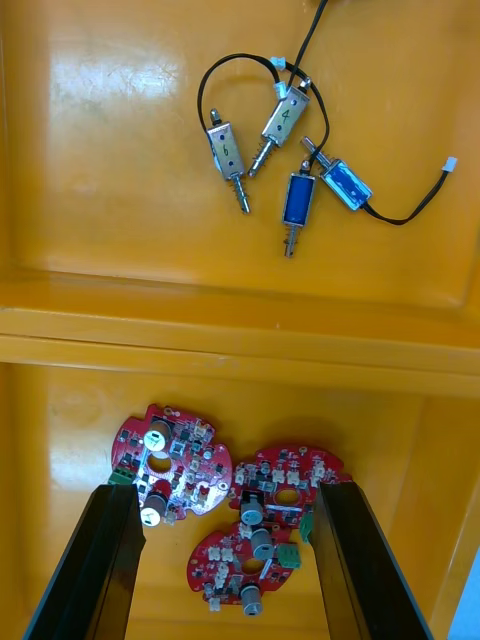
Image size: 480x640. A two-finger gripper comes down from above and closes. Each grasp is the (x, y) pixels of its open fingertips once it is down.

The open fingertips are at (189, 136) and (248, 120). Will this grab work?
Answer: Yes

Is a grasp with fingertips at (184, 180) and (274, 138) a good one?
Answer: No

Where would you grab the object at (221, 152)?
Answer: [[207, 172], [252, 155]]

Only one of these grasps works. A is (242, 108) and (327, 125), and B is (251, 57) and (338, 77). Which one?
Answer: A

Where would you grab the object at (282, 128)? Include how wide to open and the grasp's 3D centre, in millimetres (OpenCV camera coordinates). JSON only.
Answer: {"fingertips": [[252, 114], [315, 122]], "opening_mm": 38, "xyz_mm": [31, -113, 230]}

